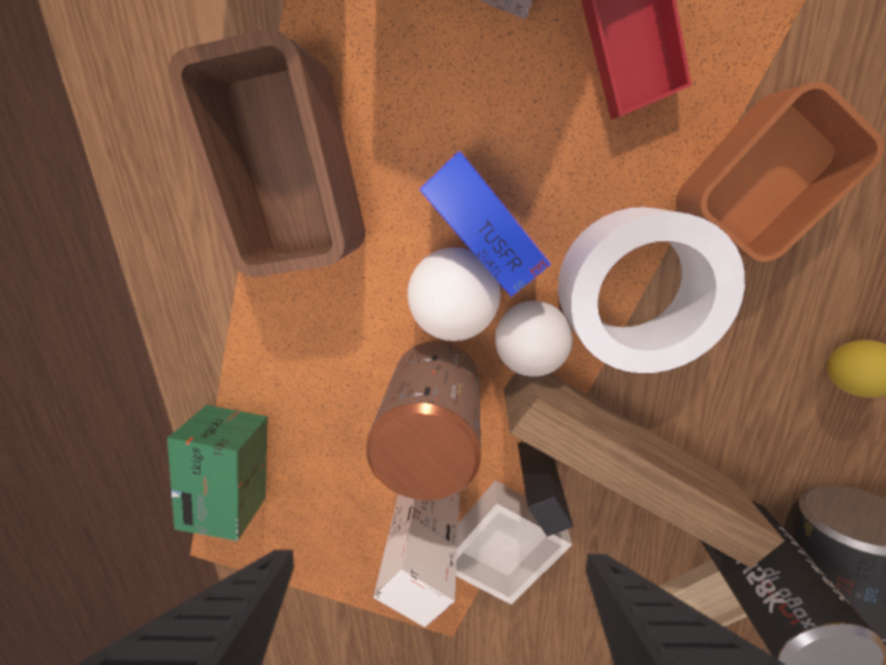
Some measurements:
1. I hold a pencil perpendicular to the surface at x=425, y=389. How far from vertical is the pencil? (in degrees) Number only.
90
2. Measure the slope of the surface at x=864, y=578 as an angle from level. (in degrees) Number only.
27
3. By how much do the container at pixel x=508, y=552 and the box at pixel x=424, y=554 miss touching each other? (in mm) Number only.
19
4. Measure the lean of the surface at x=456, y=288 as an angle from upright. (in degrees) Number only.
67
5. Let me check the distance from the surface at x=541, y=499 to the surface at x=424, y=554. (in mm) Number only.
101
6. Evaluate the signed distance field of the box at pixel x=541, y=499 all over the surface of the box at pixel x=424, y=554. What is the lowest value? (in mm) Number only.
77
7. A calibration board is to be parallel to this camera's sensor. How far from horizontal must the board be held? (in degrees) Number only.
21
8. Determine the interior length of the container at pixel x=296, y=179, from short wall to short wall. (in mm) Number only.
118
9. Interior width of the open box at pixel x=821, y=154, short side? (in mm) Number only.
64
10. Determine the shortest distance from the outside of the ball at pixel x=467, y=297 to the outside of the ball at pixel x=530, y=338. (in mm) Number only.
8
